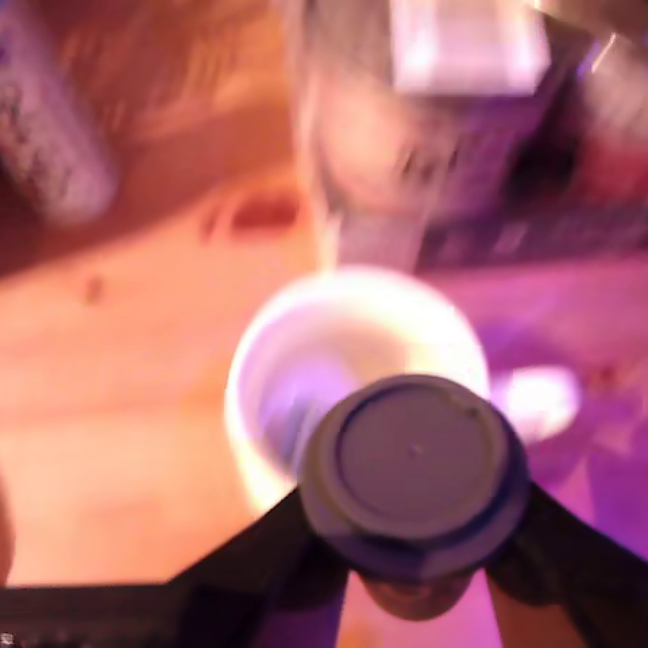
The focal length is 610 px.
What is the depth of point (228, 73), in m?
0.368
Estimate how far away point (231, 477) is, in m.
0.265
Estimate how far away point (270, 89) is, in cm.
36.5
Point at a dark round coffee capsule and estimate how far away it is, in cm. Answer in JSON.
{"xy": [416, 470], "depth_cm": 8.1}
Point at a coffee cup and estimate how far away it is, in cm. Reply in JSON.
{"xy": [342, 324], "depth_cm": 22.1}
